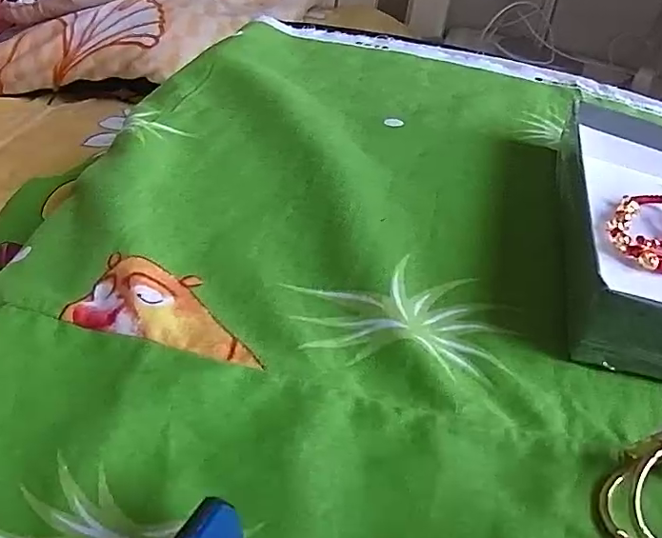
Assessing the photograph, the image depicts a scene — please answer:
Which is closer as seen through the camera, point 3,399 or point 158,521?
point 158,521

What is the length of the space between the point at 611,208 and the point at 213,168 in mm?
184

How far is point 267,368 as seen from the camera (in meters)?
0.173

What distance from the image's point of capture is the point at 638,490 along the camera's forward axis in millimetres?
141

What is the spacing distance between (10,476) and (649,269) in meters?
0.245

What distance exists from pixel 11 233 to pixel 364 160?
0.812 feet

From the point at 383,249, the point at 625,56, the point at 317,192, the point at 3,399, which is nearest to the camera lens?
the point at 3,399

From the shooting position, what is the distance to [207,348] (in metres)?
0.177

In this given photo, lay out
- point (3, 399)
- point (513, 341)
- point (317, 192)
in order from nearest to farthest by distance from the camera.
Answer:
point (3, 399) < point (513, 341) < point (317, 192)

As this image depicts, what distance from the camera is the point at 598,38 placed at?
3.109 ft

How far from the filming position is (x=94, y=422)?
0.155 metres

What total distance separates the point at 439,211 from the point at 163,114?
6.33 inches

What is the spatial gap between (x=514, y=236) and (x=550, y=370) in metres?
0.075

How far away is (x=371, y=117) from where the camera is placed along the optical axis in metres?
0.314

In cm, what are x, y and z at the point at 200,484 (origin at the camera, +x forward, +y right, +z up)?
(14.3, -3.6, -5.4)

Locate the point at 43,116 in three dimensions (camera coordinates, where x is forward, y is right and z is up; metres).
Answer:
(0.685, -0.384, 0.201)

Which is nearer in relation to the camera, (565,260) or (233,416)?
(233,416)

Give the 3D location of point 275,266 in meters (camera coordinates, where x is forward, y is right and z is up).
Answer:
(0.210, -0.020, 0.001)

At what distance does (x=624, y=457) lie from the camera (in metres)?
0.151

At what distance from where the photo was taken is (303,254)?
215mm

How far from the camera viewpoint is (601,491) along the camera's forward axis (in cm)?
14.2

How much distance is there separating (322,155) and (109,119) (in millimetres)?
507

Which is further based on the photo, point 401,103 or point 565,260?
point 401,103
